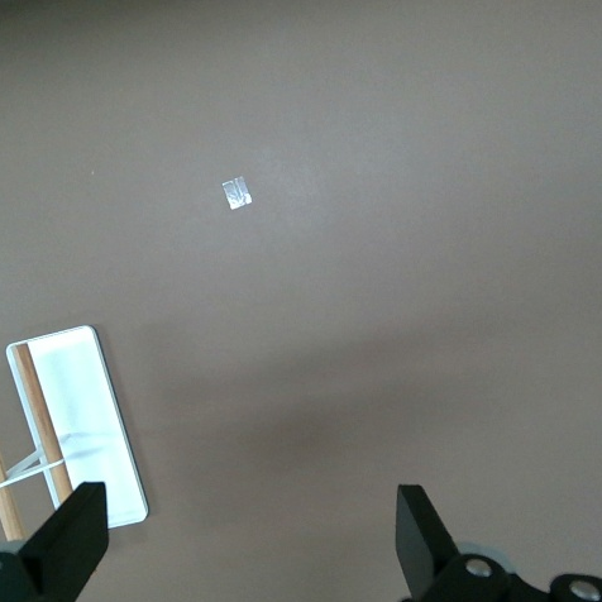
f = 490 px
### how far should the hand go to the side and up or down to be in front of the small foil scrap located at (x=237, y=192)
Report lengths in metres. Format: JSON Use signs: + is right and up.
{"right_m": -0.042, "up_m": 0.156}

### From the fingertips, how far forward (along the gripper axis) is the small foil scrap located at (x=237, y=192) in metres? Format: JSON
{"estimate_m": 0.387}

